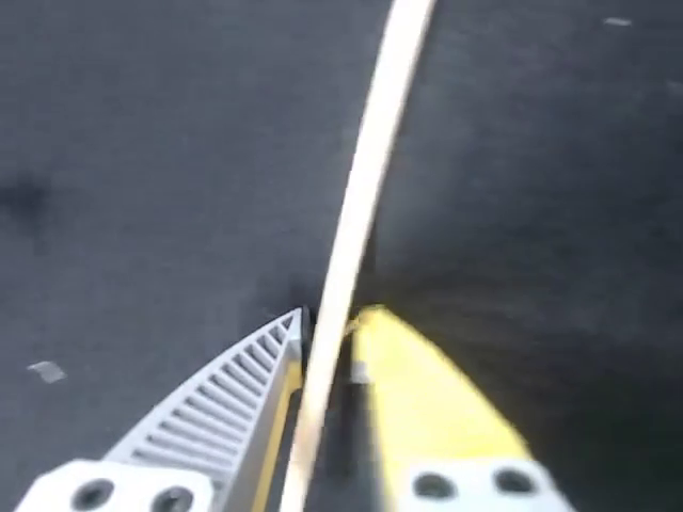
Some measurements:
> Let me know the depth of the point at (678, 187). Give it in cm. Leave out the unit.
9.7
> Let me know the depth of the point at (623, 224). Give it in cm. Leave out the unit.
10.6
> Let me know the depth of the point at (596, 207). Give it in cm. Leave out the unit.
10.7
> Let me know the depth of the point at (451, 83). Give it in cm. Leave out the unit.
10.7
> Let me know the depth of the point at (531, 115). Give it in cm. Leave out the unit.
10.5
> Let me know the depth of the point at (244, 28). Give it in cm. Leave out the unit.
11.0
